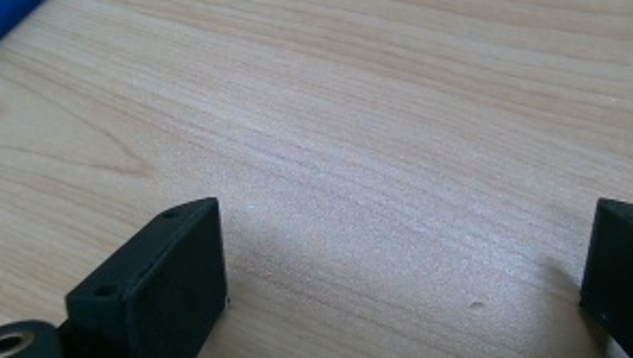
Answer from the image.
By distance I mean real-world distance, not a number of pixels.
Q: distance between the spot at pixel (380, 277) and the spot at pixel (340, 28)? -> ~3.1 inches.
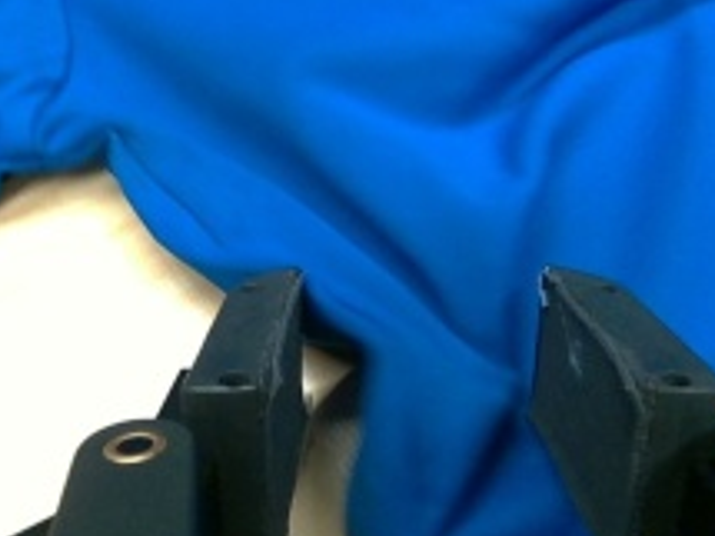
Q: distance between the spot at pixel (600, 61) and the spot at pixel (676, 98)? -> ~0.6 inches.
